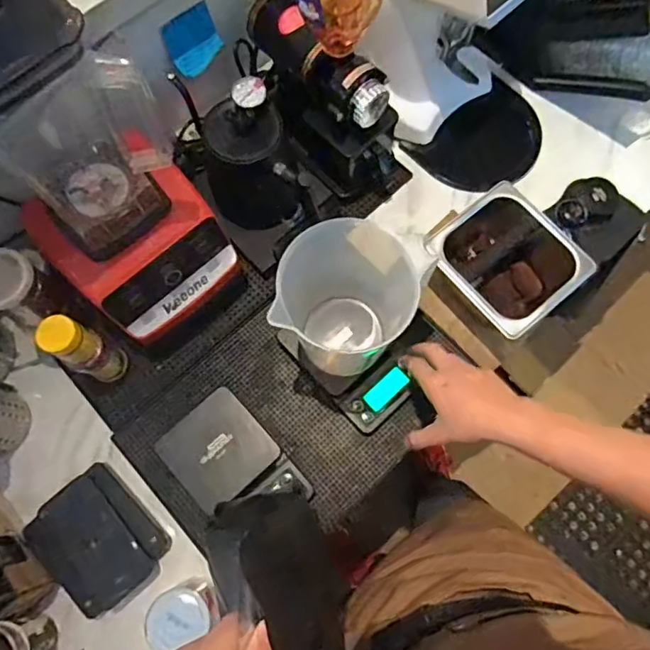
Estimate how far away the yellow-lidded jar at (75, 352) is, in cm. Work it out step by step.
Endpoints: (39, 322), (123, 377)
Real size: about 12.8 cm
Size in pixels = sqrt((123 - 39)^2 + (377 - 322)^2) = 100 px
Focal length: about 520 px
Distance from the camera = focal length * real size / size in pixels = 520 * 12.8 / 100 = 66.6 cm
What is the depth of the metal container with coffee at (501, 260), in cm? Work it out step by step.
Endpoints: (465, 209), (555, 308)
Real size: about 19.4 cm
Size in pixels = sqrt((555 - 465)^2 + (308 - 209)^2) = 134 px
Distance from the camera = focal length * real size / size in pixels = 520 * 19.4 / 134 = 75.3 cm
